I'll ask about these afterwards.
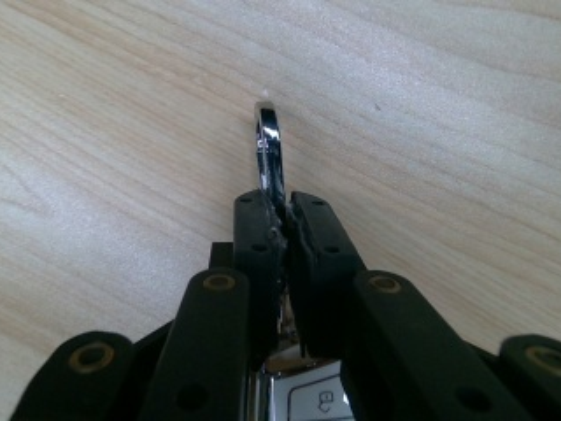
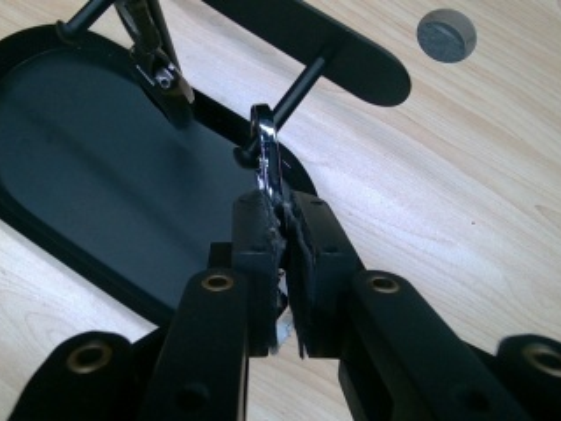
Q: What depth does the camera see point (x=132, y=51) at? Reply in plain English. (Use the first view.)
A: Seen from the camera, point (x=132, y=51) lies at a depth of 10.7 centimetres.
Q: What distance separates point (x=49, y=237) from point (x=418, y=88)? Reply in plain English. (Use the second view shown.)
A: The vector from point (x=49, y=237) to point (x=418, y=88) has a length of 31.7 centimetres.
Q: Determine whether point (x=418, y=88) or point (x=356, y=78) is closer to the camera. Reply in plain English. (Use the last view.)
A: Measured from the camera, the closer of point (x=418, y=88) and point (x=356, y=78) is point (x=356, y=78).
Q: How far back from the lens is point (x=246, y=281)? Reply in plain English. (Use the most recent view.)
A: The depth of point (x=246, y=281) is 7.4 centimetres.
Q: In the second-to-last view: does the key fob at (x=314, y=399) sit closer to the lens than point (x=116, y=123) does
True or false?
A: true
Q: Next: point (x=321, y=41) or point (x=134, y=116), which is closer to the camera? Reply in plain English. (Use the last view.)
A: When point (x=321, y=41) and point (x=134, y=116) are compared by distance to the camera, the closer is point (x=321, y=41).
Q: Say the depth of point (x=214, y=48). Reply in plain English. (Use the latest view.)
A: Relative to the camera, point (x=214, y=48) sits at a depth of 31.1 centimetres.
